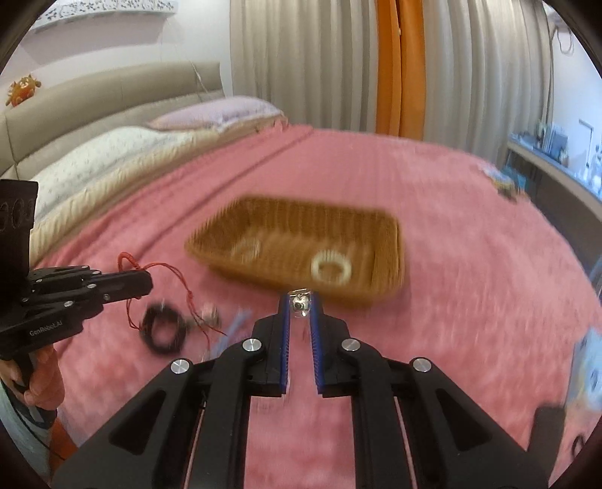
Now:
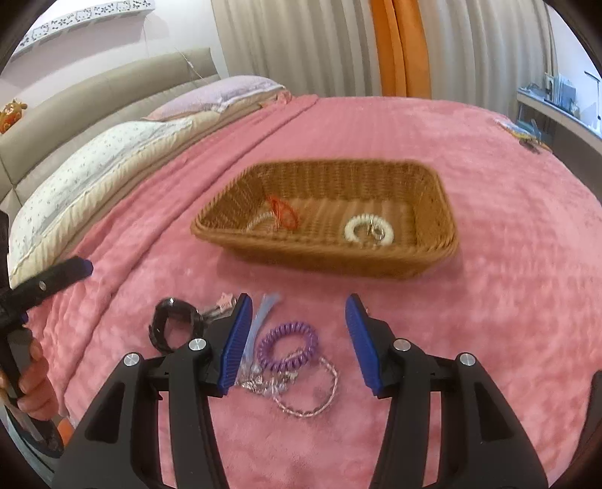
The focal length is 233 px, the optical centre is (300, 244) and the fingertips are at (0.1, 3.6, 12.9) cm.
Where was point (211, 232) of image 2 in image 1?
[200, 250]
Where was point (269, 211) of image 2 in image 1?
[251, 241]
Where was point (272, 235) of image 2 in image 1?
[251, 263]
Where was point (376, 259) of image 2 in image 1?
[332, 293]
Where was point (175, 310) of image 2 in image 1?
[164, 313]
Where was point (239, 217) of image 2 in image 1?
[225, 241]
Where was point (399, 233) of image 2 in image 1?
[358, 272]
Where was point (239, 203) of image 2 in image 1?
[227, 228]
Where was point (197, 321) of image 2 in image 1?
[182, 325]
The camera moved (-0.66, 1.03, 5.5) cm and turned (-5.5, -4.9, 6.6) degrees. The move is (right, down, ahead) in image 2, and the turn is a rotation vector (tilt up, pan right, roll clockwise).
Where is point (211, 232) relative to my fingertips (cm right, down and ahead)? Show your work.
In image 1: (200, 250)
Lens distortion: too large to triangulate
Estimated depth ≈ 23.8 cm
Right of the camera ≈ -9.6 cm
Down from the camera ≈ -1.3 cm
Offset = (right, down, depth) - fingertips = (-9.6, -1.3, 23.8) - (0.1, 3.6, 12.9) = (-9.7, -4.9, 10.9) cm
Between the fingers? no
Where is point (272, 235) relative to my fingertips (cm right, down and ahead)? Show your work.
In image 1: (251, 263)
Lens distortion: too large to triangulate
Estimated depth ≈ 21.2 cm
Right of the camera = (x - centre x) * depth / focal length = (272 - 300) * 21.2 / 233 = -2.5 cm
Down from the camera = (y - centre y) * depth / focal length = (235 - 244) * 21.2 / 233 = -0.8 cm
Offset = (right, down, depth) - fingertips = (-2.5, -0.8, 21.2) - (0.1, 3.6, 12.9) = (-2.6, -4.4, 8.3) cm
Between the fingers? no
